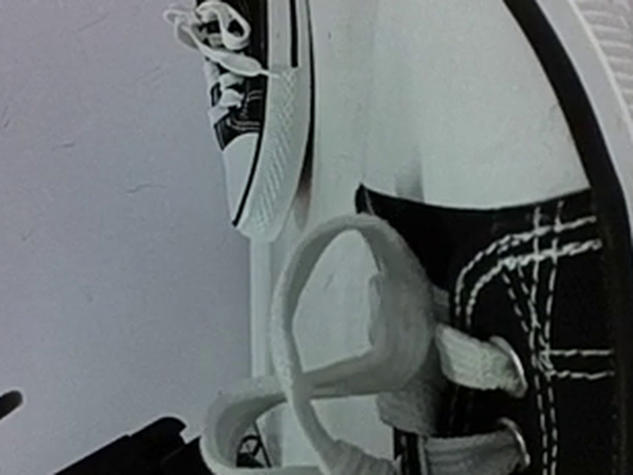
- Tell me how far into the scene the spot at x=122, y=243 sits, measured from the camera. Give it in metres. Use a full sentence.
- Measured from the camera, the spot at x=122, y=243 is 0.686 m away.
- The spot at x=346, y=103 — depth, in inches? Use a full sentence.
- Relative to the camera, the spot at x=346, y=103 sits at a depth of 12.2 in.
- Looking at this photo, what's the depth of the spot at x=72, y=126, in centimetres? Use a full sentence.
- The distance between the lens and the spot at x=72, y=126 is 66.2 cm.
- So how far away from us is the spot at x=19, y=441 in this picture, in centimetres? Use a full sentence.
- The depth of the spot at x=19, y=441 is 69.0 cm.
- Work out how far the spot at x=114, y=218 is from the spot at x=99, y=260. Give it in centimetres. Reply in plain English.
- Straight-line distance, the spot at x=114, y=218 to the spot at x=99, y=260: 4.4 cm.
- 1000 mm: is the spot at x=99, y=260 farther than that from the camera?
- nope
